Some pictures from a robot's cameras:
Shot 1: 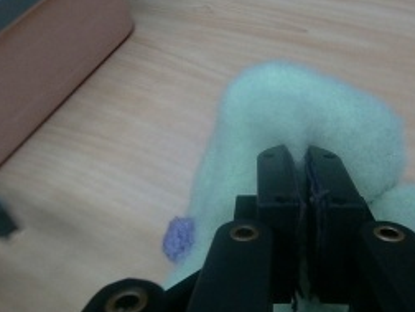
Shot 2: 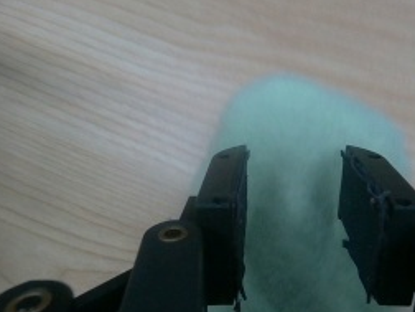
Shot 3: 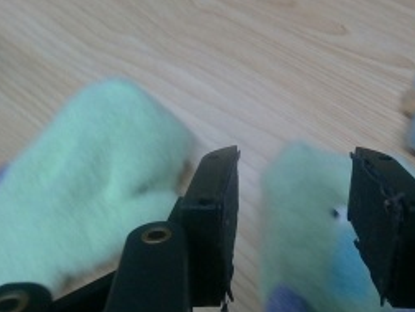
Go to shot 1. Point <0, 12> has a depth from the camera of 9 inches.
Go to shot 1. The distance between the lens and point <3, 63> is 10 inches.
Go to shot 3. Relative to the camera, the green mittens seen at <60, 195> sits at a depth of 6 inches.
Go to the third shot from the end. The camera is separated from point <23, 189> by 10 inches.
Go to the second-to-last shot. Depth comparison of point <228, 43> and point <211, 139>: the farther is point <228, 43>.
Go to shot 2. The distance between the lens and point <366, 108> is 6 inches.
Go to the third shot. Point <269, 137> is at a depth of 7 inches.
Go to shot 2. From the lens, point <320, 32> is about 7 inches away.
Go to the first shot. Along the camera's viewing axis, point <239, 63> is 11 inches out.
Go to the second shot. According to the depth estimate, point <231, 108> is 6 inches from the camera.
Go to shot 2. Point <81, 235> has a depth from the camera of 5 inches.
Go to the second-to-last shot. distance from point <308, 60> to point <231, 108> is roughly 2 inches
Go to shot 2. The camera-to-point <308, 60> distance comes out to 6 inches.
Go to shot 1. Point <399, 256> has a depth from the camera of 2 inches.
